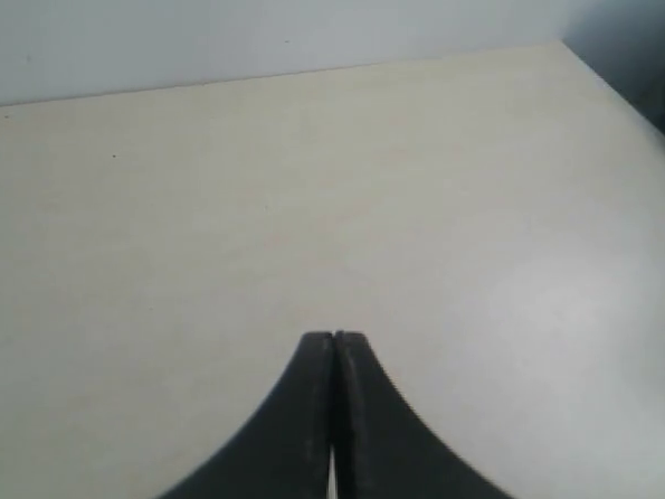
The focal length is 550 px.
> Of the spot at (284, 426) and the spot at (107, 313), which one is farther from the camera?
spot at (107, 313)
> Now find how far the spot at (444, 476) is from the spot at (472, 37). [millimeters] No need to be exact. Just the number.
783
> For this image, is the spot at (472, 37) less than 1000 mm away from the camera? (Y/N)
Y
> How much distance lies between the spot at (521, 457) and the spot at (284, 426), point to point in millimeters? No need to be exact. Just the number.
404
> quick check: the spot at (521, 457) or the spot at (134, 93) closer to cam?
spot at (521, 457)
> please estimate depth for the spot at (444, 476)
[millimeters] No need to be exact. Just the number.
68
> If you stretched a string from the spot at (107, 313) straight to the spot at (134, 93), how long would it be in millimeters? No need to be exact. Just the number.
237
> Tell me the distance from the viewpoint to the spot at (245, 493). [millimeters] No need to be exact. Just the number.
63
